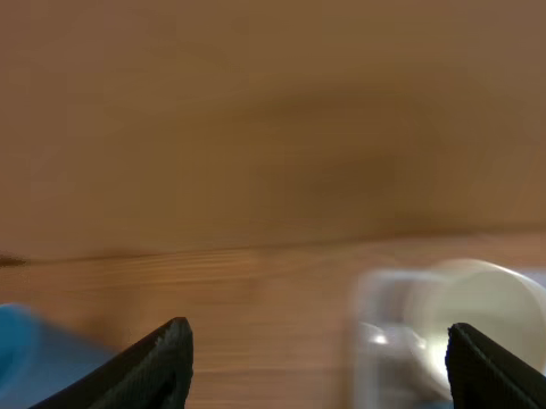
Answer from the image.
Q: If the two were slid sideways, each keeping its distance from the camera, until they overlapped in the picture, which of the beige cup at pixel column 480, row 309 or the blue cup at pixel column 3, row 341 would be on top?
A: the beige cup
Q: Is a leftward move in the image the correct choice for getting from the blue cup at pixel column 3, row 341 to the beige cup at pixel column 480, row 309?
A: no
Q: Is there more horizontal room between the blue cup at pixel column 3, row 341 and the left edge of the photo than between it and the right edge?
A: no
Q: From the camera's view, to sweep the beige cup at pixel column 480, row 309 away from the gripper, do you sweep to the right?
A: yes
